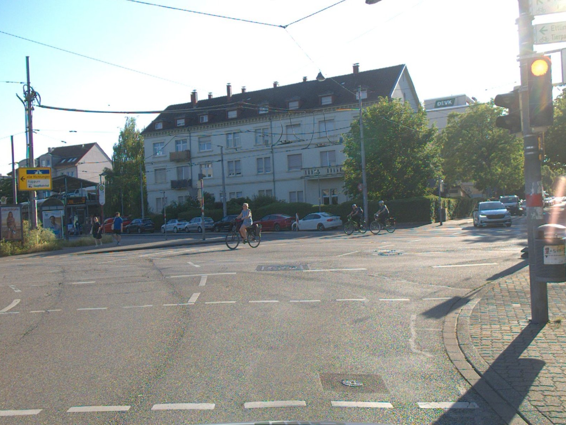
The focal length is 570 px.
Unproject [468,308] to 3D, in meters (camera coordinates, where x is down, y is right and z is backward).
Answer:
(1.33, 2.68, -8.35)

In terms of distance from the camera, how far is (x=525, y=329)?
6813 millimetres

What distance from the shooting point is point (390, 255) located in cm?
1614

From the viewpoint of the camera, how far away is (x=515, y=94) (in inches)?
290

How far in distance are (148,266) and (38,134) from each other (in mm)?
20455

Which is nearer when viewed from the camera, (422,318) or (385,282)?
(422,318)

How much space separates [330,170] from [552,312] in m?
59.3

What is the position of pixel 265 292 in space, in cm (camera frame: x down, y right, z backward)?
(136, -31, -1019)

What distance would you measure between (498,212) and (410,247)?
628 inches

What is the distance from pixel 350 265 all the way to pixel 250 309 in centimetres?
586

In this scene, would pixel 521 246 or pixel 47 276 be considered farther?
pixel 521 246

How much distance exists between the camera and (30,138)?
32.0 metres

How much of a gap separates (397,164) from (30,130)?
1335 inches

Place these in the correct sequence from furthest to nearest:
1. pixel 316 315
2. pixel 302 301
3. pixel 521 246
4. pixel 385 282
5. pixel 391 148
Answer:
pixel 391 148
pixel 521 246
pixel 385 282
pixel 302 301
pixel 316 315

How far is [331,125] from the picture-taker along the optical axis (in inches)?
2689

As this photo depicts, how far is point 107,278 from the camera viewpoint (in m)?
13.5

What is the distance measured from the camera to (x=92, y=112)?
104ft

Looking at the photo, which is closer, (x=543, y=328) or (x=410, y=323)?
(x=543, y=328)

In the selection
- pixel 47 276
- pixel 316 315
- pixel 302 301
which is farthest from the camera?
pixel 47 276

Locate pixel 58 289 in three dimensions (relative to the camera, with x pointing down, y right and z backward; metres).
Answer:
(1.53, -4.68, -11.80)

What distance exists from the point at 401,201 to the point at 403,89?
31.0 metres

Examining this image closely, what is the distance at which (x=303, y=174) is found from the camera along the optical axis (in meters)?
68.0

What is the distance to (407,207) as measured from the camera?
43.8 m
